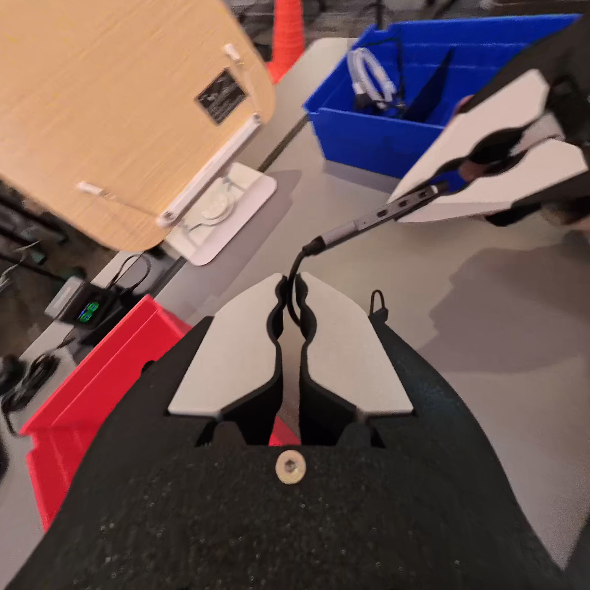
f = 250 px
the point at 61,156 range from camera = 0.274 metres
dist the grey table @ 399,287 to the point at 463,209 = 0.185 metres
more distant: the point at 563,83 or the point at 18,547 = The point at 18,547
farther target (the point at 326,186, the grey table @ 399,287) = The point at 326,186
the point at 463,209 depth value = 0.159 metres
